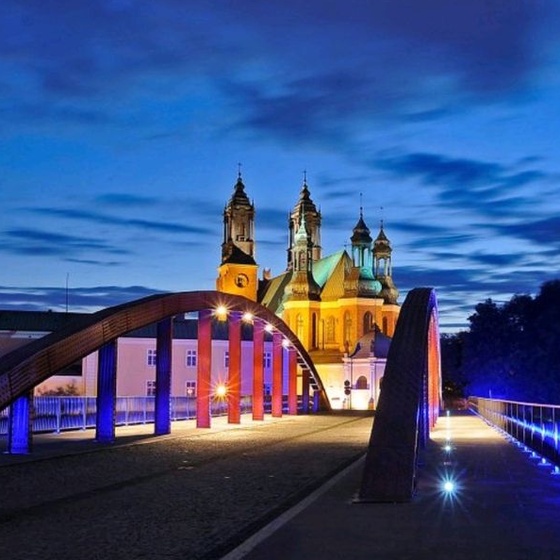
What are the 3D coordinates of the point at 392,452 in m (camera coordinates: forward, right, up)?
(11.77, 1.48, -2.27)

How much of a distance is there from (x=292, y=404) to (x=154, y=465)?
32964 mm

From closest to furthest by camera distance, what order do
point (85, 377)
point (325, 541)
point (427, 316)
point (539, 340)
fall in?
1. point (325, 541)
2. point (427, 316)
3. point (85, 377)
4. point (539, 340)

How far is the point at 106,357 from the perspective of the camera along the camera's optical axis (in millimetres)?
24634

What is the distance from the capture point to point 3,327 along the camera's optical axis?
2683 inches

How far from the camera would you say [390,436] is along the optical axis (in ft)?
39.6

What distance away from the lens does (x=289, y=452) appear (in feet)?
71.5

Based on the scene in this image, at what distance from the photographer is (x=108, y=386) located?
24758mm

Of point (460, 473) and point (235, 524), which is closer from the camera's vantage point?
point (235, 524)

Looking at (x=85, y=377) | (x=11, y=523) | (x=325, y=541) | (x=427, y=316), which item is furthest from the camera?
(x=85, y=377)

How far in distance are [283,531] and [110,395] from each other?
1661cm

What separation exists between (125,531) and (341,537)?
2331 millimetres

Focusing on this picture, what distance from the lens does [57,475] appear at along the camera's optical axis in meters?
15.7

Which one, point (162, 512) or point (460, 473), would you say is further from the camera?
point (460, 473)

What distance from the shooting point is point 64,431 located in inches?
1171

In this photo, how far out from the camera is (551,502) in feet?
37.3

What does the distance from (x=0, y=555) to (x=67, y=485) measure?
20.4 feet

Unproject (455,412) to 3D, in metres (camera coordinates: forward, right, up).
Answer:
(64.61, 12.67, -9.55)

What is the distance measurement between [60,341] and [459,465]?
31.6 feet

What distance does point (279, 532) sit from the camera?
8919 millimetres

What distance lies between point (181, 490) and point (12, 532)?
4156mm

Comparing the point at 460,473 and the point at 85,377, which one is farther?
the point at 85,377

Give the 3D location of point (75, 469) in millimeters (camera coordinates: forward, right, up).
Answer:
(17058, -3890, -3604)
